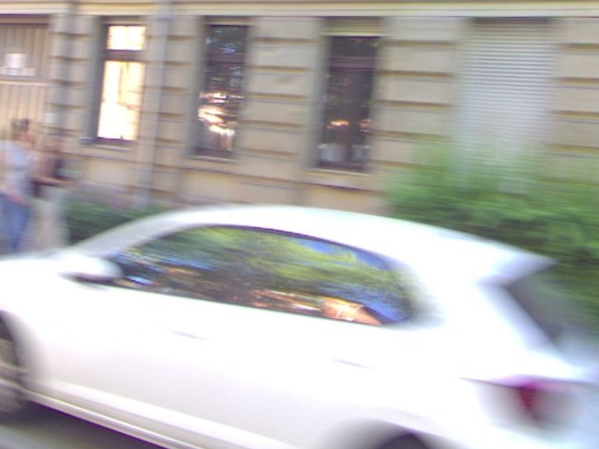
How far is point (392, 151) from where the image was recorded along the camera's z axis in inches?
417

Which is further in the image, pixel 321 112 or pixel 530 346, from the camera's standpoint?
pixel 321 112

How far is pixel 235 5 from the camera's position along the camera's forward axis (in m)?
11.6

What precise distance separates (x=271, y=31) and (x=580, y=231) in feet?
16.7

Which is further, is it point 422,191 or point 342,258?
point 422,191

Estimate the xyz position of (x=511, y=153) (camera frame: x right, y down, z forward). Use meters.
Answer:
(2.59, -0.86, 10.27)

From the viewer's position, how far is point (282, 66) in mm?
11248

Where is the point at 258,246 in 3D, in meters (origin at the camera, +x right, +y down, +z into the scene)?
(-0.22, 0.11, 4.09)

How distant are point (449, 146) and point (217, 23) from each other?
182 inches

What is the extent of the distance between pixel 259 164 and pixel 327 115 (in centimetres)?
213

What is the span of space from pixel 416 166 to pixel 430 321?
22.7ft

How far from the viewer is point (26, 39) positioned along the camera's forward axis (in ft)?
44.9

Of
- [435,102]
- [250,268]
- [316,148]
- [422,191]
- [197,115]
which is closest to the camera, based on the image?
[250,268]

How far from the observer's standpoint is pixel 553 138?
32.0 feet

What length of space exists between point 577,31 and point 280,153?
4047 millimetres

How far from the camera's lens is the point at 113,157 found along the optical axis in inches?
495

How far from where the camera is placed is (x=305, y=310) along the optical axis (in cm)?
404

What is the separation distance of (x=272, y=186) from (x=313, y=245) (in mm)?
7440

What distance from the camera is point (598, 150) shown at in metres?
9.46

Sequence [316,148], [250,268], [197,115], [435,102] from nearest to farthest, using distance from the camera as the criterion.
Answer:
[250,268] → [435,102] → [316,148] → [197,115]

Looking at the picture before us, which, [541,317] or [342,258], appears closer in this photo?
[541,317]

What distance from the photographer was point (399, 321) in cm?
364

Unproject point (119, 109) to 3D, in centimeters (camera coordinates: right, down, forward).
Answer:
(-296, -182, 1276)
